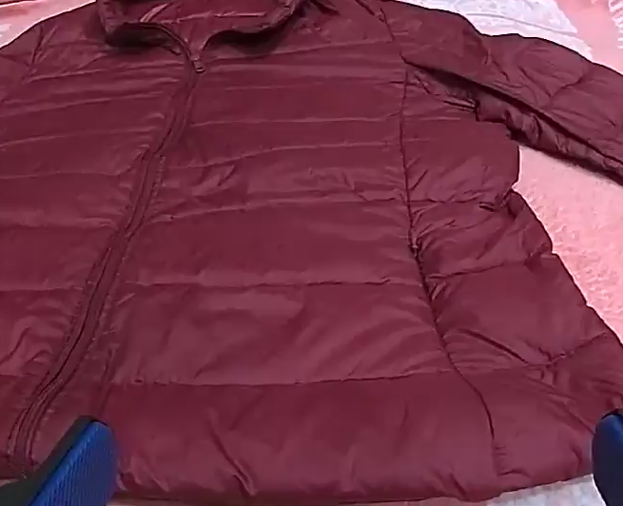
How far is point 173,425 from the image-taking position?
229 mm

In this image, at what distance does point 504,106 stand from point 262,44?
214 mm

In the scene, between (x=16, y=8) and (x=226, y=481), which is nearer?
(x=226, y=481)

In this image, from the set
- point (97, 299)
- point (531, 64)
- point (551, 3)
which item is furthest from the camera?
point (551, 3)

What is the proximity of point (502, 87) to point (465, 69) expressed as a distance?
0.143ft

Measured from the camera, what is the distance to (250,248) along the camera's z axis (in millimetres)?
300

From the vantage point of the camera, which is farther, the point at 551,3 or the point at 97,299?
the point at 551,3

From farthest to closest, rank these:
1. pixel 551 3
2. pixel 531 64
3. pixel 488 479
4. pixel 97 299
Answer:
pixel 551 3 > pixel 531 64 > pixel 97 299 > pixel 488 479

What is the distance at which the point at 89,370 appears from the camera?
250mm

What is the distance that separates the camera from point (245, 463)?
0.217 metres

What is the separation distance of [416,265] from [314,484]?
0.441 ft

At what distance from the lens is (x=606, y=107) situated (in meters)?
0.421

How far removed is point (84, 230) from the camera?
0.312 metres

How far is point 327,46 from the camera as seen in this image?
0.500m

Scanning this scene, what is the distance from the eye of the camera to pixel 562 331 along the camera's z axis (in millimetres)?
268

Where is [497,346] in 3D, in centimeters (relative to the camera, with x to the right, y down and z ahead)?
(8.7, 4.4, 26.5)

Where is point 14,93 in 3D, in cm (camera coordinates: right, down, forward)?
(-26.3, -13.9, 45.9)

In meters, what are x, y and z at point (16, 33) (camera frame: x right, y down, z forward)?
(-0.367, -0.267, 0.625)

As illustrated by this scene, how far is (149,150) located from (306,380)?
0.674 ft

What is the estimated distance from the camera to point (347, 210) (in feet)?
1.047

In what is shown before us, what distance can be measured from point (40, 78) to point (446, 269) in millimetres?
395

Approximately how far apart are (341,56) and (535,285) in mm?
282

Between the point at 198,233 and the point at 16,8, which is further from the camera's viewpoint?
the point at 16,8
